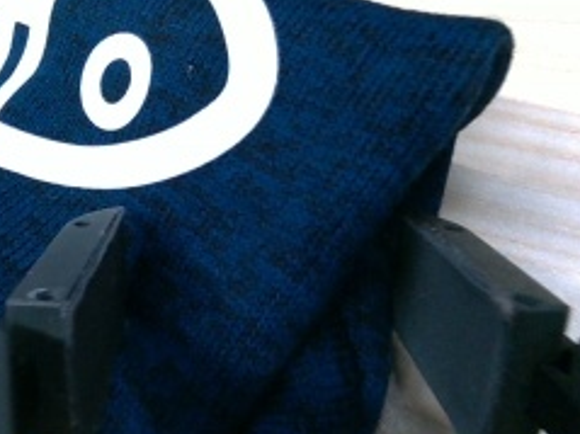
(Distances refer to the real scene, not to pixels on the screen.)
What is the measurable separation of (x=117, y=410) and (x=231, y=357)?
0.064 ft

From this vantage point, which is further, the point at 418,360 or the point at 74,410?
the point at 418,360

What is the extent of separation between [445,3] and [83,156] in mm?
120

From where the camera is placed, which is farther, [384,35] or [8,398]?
[384,35]

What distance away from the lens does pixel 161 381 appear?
0.250 feet

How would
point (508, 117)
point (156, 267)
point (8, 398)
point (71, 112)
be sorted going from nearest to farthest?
point (8, 398), point (156, 267), point (71, 112), point (508, 117)

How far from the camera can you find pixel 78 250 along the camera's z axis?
71 mm

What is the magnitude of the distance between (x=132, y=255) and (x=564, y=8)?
0.453 ft

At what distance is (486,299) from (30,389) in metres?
0.057

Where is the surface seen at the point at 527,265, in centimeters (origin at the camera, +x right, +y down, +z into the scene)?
(5.0, 1.0, 12.2)

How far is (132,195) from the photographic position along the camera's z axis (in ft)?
0.304

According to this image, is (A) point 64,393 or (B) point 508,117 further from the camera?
(B) point 508,117

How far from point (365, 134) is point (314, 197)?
0.048ft

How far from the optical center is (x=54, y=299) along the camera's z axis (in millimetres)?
60

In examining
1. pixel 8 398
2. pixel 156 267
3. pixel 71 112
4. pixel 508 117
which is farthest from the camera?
pixel 508 117

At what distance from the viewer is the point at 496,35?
0.091 m

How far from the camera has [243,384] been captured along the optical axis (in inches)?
2.94

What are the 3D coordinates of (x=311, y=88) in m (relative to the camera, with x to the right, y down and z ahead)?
(0.004, -0.023, 0.095)

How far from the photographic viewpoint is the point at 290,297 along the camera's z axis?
0.075 m

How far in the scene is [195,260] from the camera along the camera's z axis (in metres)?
0.079

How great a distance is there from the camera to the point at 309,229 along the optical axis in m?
0.080

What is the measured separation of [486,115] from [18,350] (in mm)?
124

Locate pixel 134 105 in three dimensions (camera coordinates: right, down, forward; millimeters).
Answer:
(-32, -23, 104)
